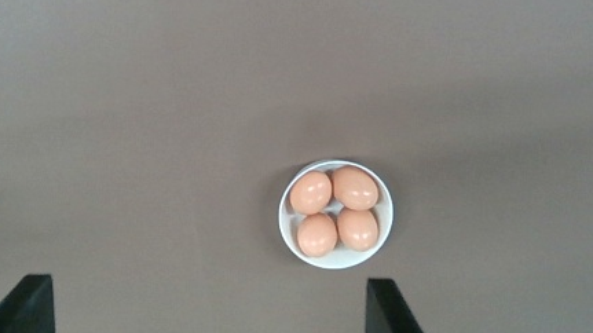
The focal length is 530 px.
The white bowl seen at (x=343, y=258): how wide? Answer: 119 millimetres
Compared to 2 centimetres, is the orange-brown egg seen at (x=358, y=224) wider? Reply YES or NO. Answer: YES
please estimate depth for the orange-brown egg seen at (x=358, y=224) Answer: 543 millimetres
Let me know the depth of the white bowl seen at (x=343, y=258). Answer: 561 millimetres
